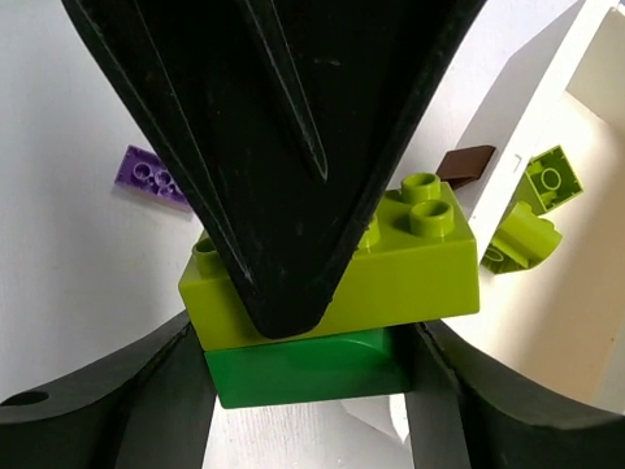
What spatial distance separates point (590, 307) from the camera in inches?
11.64

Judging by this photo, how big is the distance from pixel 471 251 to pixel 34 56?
41.4 cm

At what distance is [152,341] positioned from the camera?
107 millimetres

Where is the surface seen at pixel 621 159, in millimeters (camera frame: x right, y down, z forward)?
(205, -50, 328)

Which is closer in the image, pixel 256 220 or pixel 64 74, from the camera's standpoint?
pixel 256 220

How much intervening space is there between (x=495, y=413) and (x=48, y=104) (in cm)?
42.3

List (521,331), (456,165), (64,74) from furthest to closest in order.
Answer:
(64,74) > (521,331) > (456,165)

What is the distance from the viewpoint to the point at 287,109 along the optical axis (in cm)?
8.1

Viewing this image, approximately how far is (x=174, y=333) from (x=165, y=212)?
12.35 inches

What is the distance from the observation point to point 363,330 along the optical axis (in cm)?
11.7

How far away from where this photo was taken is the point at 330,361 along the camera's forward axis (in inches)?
4.67

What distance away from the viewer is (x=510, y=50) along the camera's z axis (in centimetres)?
52.5

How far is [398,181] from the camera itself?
0.468 metres

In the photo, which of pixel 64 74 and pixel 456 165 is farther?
pixel 64 74

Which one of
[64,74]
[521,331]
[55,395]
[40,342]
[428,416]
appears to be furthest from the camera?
[64,74]

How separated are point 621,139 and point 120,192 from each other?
365mm

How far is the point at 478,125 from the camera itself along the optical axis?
0.970ft

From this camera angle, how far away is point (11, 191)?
15.12 inches

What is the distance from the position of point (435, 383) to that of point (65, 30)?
42.7 centimetres

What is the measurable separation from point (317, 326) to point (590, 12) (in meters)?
0.250

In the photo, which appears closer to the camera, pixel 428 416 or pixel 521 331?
pixel 428 416

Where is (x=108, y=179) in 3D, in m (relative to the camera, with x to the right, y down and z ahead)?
(-0.158, -0.042, 0.403)

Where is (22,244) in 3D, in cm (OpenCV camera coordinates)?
(-21.3, 0.8, 38.0)
